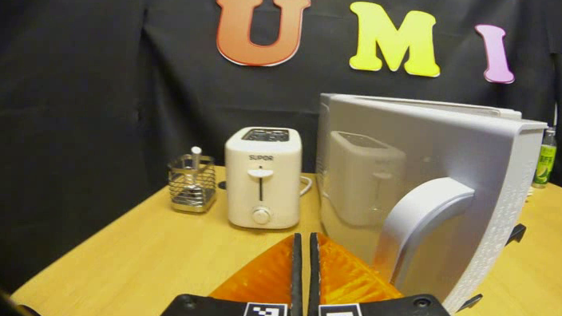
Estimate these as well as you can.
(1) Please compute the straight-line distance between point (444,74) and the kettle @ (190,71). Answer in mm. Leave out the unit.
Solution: Not found.
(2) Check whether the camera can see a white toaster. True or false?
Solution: True.
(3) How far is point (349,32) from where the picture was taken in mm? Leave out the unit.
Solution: 739
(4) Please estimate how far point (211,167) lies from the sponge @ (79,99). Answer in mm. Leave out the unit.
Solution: Not in frame.
